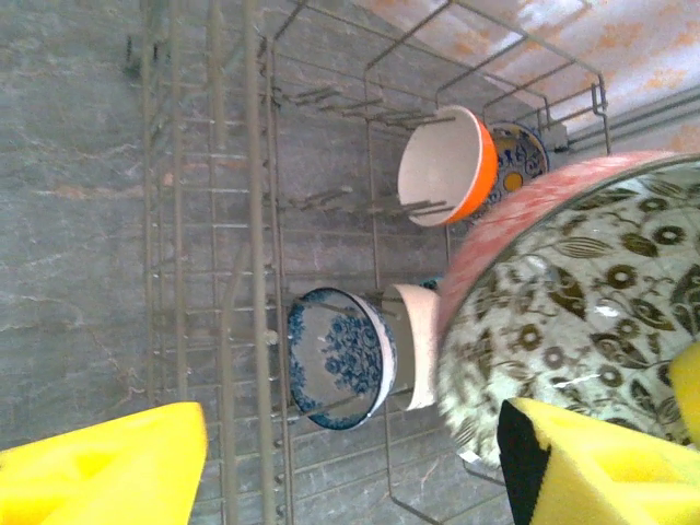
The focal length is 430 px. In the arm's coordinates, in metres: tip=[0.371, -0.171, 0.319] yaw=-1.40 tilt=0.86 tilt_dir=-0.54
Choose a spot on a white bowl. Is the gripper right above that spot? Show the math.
White bowl: at (411, 303)
Spot straight below the gripper: (121, 361)
Error right in the picture ≈ 0.200 m
Error up in the picture ≈ 0.044 m
Picture right, in the arm's axes = (cos(yaw), sin(yaw)) = (cos(-1.40), sin(-1.40)) = (0.170, -0.985)
Picture up, in the arm's axes = (-sin(yaw), cos(yaw)) = (0.985, 0.170)
Move = error right × picture right + error up × picture up = 0.200 × (0.170, -0.985) + 0.044 × (0.985, 0.170) = (0.077, -0.190) m
Target = tip + move = (0.371, -0.171) + (0.077, -0.190) = (0.448, -0.361) m
Length of the move = √(0.077² + (-0.190)²) = 0.205 m
Lined up (within 0.02 m)? 0.205 ≥ 0.02, so no
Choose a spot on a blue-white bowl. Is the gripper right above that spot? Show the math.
Blue-white bowl: at (341, 352)
Spot straight below the gripper: (121, 361)
Error right in the picture ≈ 0.179 m
Error up in the picture ≈ 0.003 m
Picture right, in the arm's axes = (cos(yaw), sin(yaw)) = (cos(-1.40), sin(-1.40)) = (0.170, -0.985)
Picture up, in the arm's axes = (-sin(yaw), cos(yaw)) = (0.985, 0.170)
Move = error right × picture right + error up × picture up = 0.179 × (0.170, -0.985) + 0.003 × (0.985, 0.170) = (0.033, -0.176) m
Target = tip + move = (0.371, -0.171) + (0.033, -0.176) = (0.404, -0.347) m
Length of the move = √(0.033² + (-0.176)²) = 0.179 m
Lined up (within 0.02 m)? 0.179 ≥ 0.02, so no
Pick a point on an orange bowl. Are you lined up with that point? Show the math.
Orange bowl: at (448, 170)
Spot straight below the gripper: (121, 361)
Error right in the picture ≈ 0.271 m
Error up in the picture ≈ 0.181 m
Picture right, in the arm's axes = (cos(yaw), sin(yaw)) = (cos(-1.40), sin(-1.40)) = (0.170, -0.985)
Picture up, in the arm's axes = (-sin(yaw), cos(yaw)) = (0.985, 0.170)
Move = error right × picture right + error up × picture up = 0.271 × (0.170, -0.985) + 0.181 × (0.985, 0.170) = (0.224, -0.236) m
Target = tip + move = (0.371, -0.171) + (0.224, -0.236) = (0.595, -0.407) m
Length of the move = √(0.224² + (-0.236)²) = 0.325 m
Lined up (within 0.02 m)? 0.325 ≥ 0.02, so no
